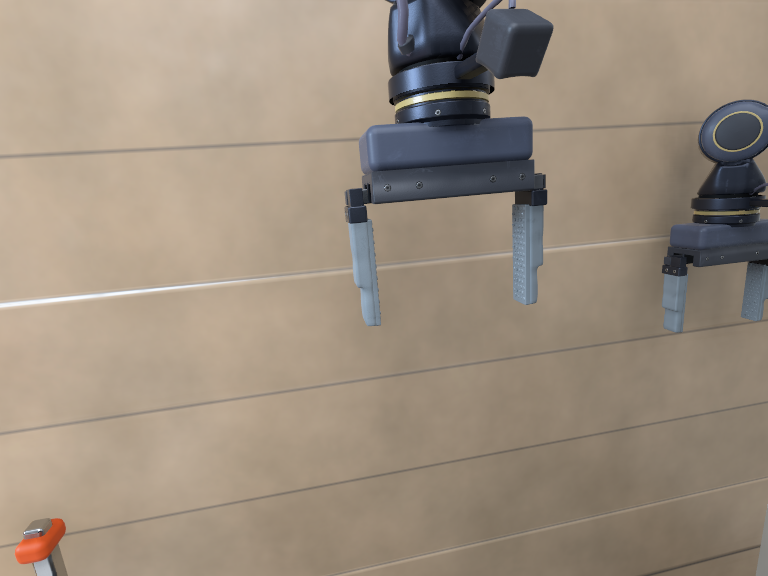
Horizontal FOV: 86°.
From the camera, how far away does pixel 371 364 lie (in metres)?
0.54

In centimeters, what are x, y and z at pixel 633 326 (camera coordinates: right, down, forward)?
(36.9, 5.7, 60.5)

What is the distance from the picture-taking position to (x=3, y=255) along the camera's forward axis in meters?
0.43

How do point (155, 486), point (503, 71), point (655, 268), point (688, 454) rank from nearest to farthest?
point (503, 71) → point (155, 486) → point (655, 268) → point (688, 454)

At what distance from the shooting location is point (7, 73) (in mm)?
403

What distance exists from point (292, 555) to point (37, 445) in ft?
1.16

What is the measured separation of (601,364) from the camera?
1.997 feet

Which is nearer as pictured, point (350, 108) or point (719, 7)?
point (350, 108)

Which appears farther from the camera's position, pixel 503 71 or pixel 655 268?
pixel 655 268

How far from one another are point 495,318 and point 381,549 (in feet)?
1.25

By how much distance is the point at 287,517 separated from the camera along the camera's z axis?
0.56 meters

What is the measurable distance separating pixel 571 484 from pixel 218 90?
0.73 m

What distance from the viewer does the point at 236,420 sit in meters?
0.52

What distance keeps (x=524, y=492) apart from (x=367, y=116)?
1.928 ft

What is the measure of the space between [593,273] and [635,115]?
212 mm

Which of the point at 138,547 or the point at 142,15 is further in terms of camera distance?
the point at 138,547

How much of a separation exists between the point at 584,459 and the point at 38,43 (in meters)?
0.86

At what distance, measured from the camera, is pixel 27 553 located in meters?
0.38

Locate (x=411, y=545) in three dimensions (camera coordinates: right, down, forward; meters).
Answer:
(0.041, 0.386, 0.613)

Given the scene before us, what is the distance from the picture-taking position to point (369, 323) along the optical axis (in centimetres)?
28.9

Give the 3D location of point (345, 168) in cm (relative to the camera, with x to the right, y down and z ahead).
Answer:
(-4.5, -14.1, 48.1)

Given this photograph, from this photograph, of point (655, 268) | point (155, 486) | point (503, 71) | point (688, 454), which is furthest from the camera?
point (688, 454)

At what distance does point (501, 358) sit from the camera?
0.57 metres
